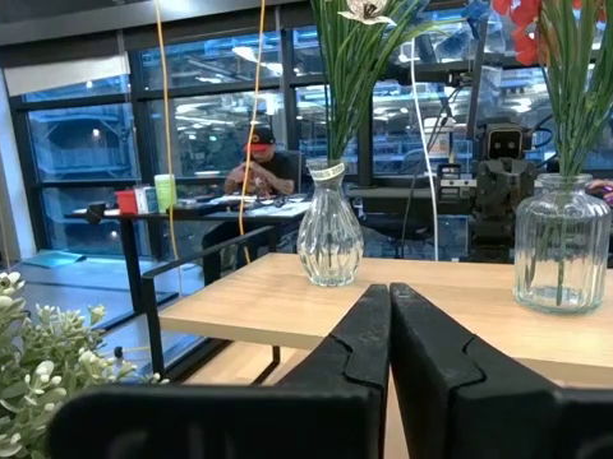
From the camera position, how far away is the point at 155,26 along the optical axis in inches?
138.92

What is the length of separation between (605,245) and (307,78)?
3313 millimetres

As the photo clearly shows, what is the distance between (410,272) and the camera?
0.410 meters

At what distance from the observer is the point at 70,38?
371.8 cm

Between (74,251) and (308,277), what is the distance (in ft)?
14.621

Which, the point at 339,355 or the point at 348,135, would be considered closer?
the point at 339,355

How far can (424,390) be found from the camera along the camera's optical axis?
7.1 cm

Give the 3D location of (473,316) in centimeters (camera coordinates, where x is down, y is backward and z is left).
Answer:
(6.4, -29.1, -12.2)

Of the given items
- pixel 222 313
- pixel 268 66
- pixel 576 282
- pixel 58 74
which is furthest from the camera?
pixel 58 74

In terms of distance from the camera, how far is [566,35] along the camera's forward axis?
0.889 feet

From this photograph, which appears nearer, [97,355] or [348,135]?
[97,355]

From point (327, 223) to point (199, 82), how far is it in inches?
138.61

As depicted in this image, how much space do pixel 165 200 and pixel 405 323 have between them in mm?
2416

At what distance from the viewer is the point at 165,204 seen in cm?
236.0

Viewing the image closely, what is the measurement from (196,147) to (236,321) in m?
3.544

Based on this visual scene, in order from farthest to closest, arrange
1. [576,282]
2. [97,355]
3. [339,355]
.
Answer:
[576,282] > [97,355] > [339,355]

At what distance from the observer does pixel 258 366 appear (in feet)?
1.783

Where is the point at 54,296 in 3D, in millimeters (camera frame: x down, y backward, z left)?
(527, -3384, 1967)

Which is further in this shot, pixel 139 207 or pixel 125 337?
pixel 125 337

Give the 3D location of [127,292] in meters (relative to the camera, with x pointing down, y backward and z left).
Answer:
(0.500, -3.371, 1.406)

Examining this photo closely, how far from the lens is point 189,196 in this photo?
106.94 inches

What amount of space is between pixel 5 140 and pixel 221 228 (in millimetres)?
2670

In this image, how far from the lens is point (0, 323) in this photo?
17.5 cm
